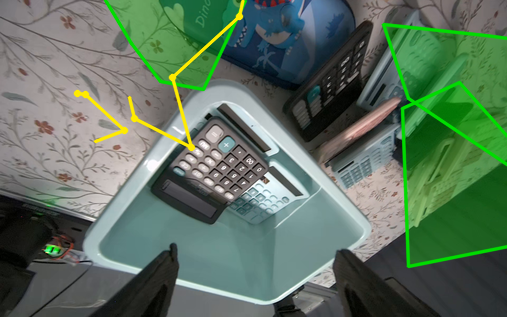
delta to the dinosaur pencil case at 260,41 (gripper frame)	0.9 centimetres to the right, then 10.8 centimetres up, then 17.8 centimetres forward.
